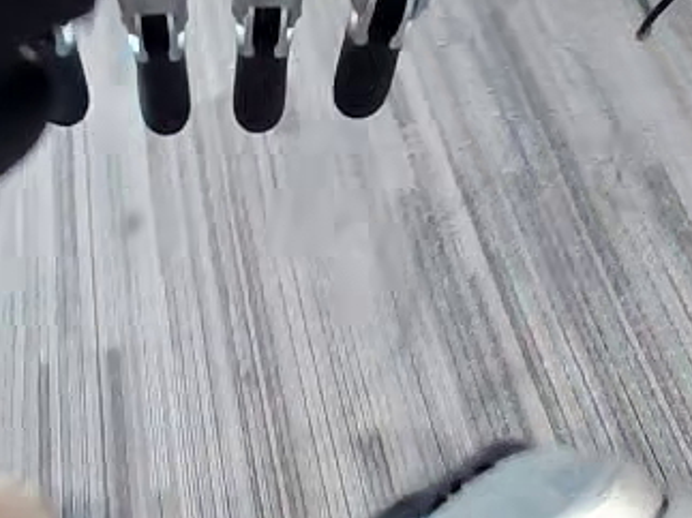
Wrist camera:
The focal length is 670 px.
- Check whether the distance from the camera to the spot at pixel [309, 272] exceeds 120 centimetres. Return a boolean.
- false
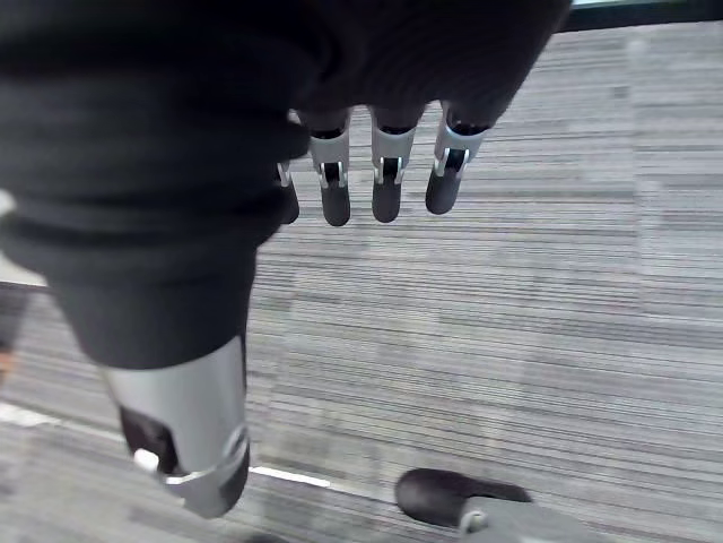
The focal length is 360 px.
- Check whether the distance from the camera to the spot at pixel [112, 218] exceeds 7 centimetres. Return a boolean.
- false
